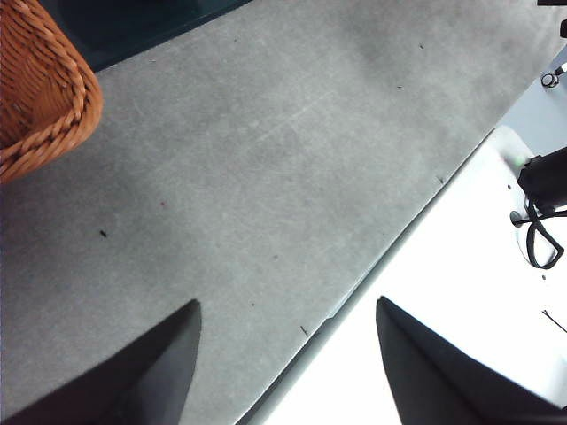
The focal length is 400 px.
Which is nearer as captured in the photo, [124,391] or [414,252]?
[124,391]

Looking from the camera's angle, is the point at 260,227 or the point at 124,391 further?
the point at 260,227

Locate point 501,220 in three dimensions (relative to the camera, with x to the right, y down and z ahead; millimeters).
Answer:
(228, 7, 436)

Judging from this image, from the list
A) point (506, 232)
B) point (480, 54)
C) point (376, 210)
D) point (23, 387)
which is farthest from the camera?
point (480, 54)

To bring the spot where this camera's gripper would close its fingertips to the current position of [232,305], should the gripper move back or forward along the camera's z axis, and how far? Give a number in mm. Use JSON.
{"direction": "forward", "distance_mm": 166}

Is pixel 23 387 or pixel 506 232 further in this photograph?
pixel 506 232

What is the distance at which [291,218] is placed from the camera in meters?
0.328

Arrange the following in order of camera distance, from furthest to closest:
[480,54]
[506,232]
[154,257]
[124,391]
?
1. [480,54]
2. [506,232]
3. [154,257]
4. [124,391]

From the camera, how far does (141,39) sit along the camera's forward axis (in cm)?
30.9

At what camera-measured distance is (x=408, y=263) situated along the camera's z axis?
36.7 cm

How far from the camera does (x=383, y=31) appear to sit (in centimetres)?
43.7

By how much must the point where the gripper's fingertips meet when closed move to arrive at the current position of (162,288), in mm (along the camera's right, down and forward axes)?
(-87, 21, 148)

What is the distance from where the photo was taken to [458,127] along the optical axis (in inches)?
17.72

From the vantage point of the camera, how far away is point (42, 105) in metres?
0.238

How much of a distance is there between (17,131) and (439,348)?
0.269m

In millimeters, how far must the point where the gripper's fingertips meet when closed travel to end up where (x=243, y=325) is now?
177

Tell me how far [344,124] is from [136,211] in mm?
204

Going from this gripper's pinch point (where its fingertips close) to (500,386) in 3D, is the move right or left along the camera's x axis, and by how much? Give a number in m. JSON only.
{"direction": "right", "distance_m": 0.038}

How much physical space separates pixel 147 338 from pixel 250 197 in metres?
0.225

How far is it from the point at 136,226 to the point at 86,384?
0.686 feet

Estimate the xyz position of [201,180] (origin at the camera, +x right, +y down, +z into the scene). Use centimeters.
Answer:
(-6.7, -2.5, 30.3)

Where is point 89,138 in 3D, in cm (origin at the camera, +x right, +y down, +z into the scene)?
(-13.6, -5.1, 27.6)

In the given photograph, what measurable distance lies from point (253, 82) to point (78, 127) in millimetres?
169

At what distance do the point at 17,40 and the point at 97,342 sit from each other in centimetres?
18.1

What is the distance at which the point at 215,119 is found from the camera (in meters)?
0.321

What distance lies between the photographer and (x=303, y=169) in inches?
13.61

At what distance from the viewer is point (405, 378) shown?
0.097 m
